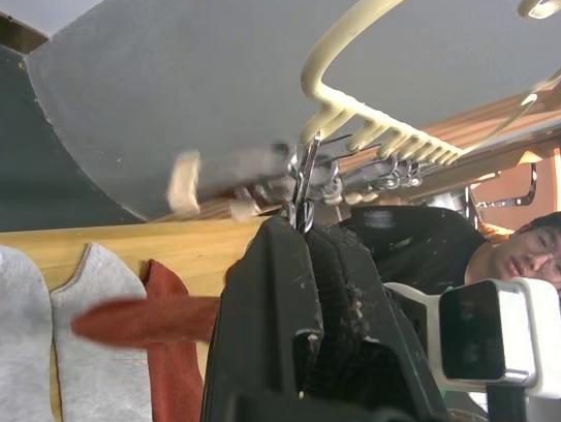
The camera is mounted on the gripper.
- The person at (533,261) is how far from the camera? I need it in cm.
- 86.9 centimetres
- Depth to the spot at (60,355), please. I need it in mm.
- 315 millimetres
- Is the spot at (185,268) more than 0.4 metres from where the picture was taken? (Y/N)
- Y
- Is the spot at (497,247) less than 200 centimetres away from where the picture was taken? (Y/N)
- Y
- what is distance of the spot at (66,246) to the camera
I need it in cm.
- 35.9 centimetres
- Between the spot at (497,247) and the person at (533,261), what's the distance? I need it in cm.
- 7.3 centimetres
